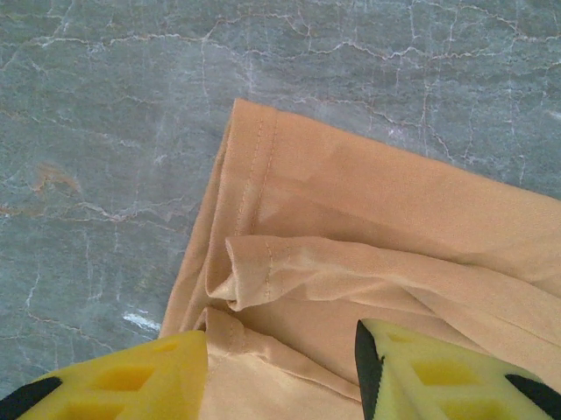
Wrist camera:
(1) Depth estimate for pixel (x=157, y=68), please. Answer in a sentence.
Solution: I'd say 13.9 cm.
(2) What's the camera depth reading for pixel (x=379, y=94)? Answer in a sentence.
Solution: It's about 14.5 cm away.
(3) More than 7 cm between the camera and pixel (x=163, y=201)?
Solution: yep
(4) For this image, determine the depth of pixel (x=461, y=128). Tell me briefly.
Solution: 14.8 cm or so.
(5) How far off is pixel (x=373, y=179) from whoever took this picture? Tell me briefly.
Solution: About 14.8 cm.
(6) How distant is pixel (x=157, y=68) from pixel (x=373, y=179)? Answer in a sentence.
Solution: The distance is about 10.1 cm.
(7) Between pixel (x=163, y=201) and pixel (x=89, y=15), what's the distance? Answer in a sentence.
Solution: They're about 7.9 cm apart.
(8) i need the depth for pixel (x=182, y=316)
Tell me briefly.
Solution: About 15.2 cm from the camera.
